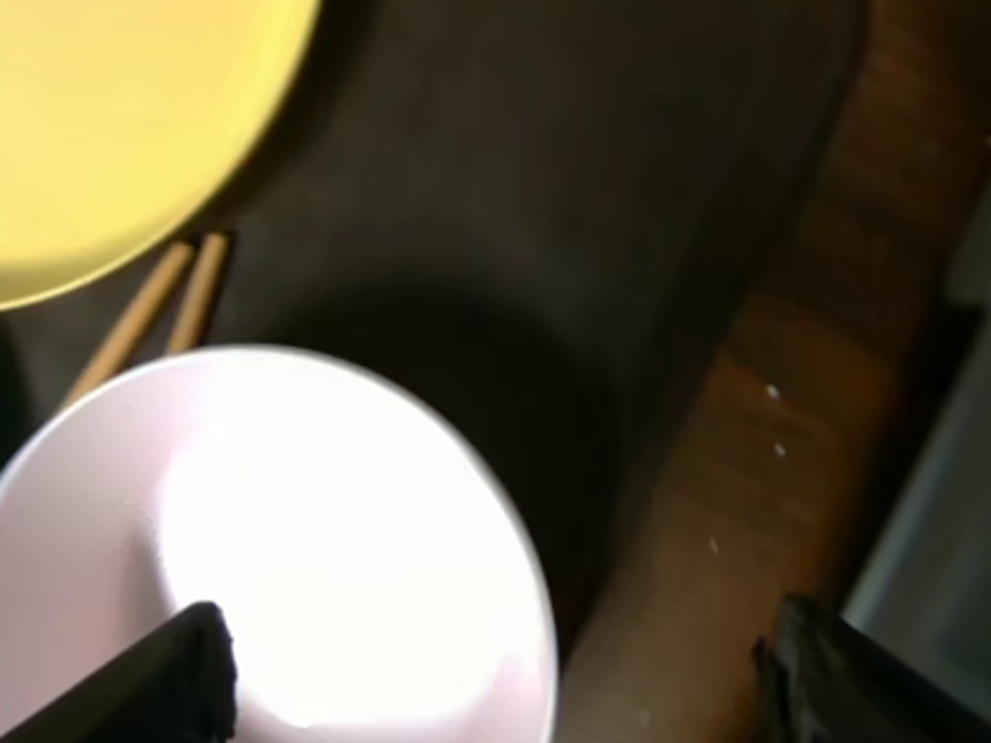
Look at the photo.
lateral correction for the largely cropped pinkish-white bowl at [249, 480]: left
